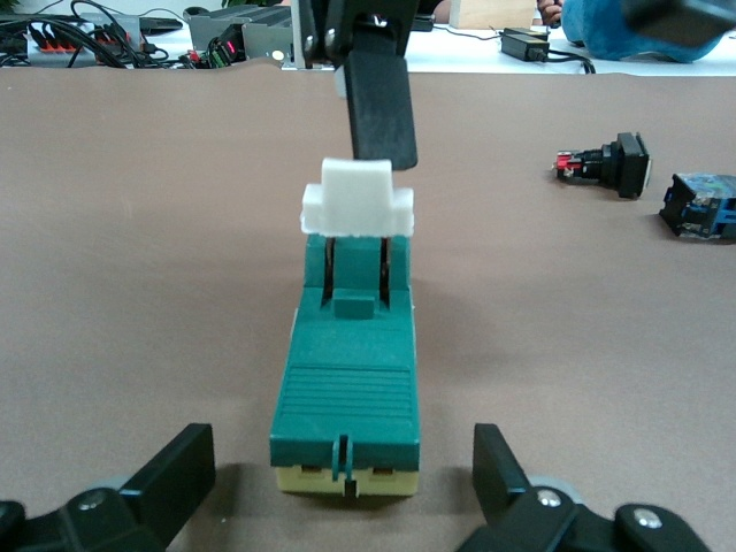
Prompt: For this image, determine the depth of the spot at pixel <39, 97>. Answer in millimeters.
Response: 501 millimeters.

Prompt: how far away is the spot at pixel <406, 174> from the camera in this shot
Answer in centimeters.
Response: 34.6 centimeters.

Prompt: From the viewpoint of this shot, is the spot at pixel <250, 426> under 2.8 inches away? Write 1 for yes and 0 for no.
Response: 0

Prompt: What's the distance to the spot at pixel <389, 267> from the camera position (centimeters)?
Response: 17.6 centimeters.

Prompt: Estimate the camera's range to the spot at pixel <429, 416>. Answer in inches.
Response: 6.5 inches.

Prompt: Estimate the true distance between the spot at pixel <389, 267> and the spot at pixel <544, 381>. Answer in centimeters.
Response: 7.9 centimeters.

